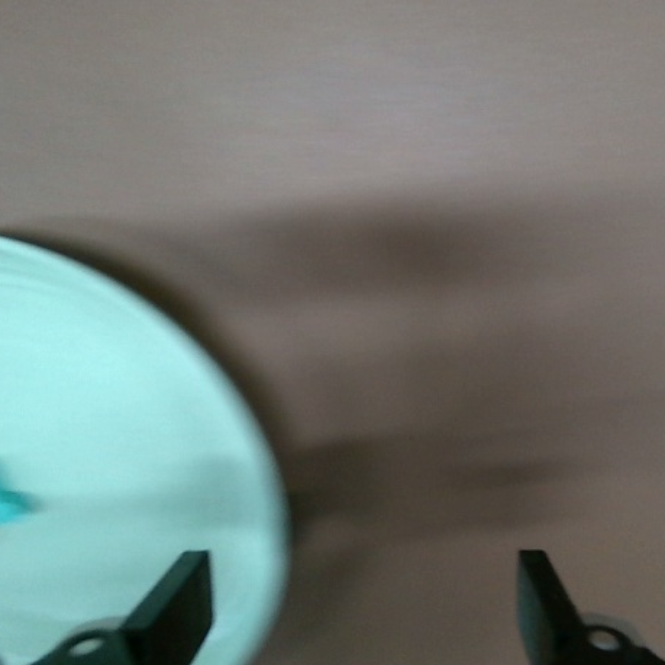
jaw tips to the green plate at x=105, y=413 forward along the gripper's axis ... 1.4 inches.
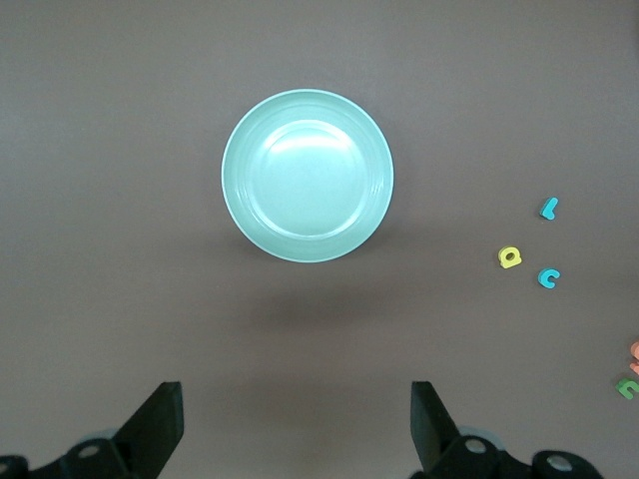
jaw tips to the green plate at x=307, y=164 forward along the gripper's axis ... 12.2 inches.
